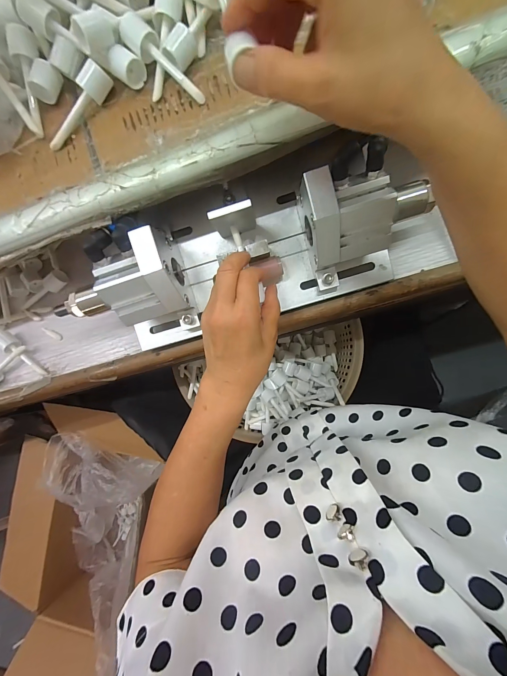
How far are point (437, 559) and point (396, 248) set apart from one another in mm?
274

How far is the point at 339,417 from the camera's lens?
29.9cm

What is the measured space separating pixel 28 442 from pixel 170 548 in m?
0.88

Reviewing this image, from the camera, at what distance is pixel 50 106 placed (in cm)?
24.5

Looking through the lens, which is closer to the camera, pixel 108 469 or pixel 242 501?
pixel 242 501

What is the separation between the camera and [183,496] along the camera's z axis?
0.25m

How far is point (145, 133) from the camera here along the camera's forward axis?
0.763 ft

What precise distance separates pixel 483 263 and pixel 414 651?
214 mm

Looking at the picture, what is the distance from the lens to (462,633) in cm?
11.8

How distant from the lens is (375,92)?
5.13 inches

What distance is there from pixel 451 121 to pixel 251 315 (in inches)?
6.02

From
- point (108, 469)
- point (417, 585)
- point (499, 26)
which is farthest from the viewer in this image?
point (108, 469)

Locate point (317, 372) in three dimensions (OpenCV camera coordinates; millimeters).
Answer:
(103, 56, 453)

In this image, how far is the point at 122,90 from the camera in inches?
9.27

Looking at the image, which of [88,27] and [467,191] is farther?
[88,27]

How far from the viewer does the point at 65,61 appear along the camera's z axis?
0.743 ft

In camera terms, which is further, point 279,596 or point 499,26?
point 499,26

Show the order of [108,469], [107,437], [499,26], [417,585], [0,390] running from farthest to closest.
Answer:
[107,437] > [108,469] > [0,390] > [499,26] > [417,585]

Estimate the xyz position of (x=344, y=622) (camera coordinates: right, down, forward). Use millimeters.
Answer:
(43, 133, 131)

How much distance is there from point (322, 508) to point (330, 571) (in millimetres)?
38

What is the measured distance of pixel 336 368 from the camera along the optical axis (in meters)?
0.49

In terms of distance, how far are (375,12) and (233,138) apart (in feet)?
0.37

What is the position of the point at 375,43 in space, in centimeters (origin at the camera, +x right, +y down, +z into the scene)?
(5.3, -12.7, 12.1)
